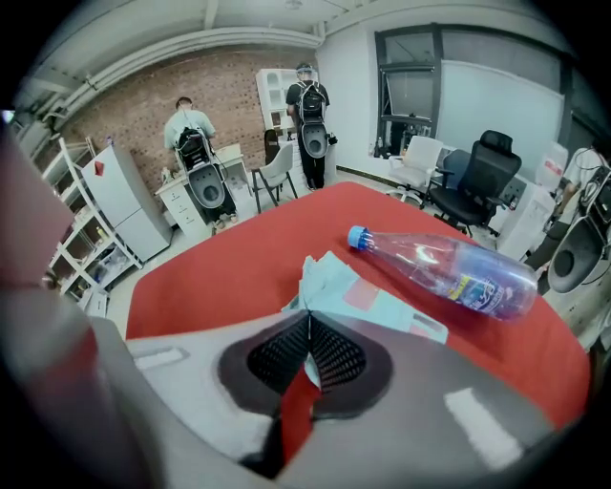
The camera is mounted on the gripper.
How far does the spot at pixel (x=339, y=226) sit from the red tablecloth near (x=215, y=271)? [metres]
0.232
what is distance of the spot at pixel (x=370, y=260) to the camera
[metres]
0.198
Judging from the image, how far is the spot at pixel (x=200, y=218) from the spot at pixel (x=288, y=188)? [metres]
1.429
